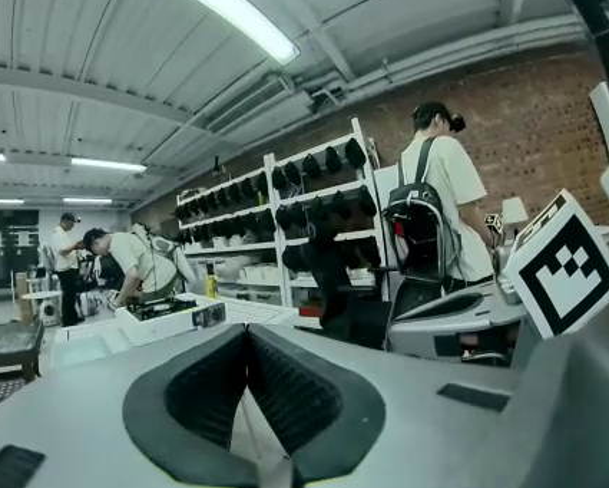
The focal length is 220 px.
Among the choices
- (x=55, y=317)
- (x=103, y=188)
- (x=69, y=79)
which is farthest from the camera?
(x=103, y=188)

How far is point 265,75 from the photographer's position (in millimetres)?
1640

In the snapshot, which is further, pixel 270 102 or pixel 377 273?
pixel 270 102

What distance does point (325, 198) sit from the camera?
85.05 inches

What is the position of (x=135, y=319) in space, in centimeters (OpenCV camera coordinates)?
(-49.2, 24.8, 51.4)

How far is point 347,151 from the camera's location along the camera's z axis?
1872mm

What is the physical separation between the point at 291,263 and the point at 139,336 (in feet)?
6.03

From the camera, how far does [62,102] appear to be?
1173 millimetres

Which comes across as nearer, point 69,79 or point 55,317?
point 69,79

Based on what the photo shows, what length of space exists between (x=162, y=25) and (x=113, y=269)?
566.7 centimetres

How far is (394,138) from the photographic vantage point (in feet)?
7.75

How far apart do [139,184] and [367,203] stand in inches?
191.85

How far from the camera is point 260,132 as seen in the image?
2.90m

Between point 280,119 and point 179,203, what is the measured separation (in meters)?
2.19

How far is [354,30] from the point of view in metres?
1.64

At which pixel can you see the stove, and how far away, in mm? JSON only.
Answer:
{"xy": [161, 309], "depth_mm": 641}

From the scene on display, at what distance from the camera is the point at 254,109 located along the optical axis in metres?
2.30

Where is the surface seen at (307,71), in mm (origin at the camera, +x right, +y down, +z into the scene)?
(146, -2027, 2162)
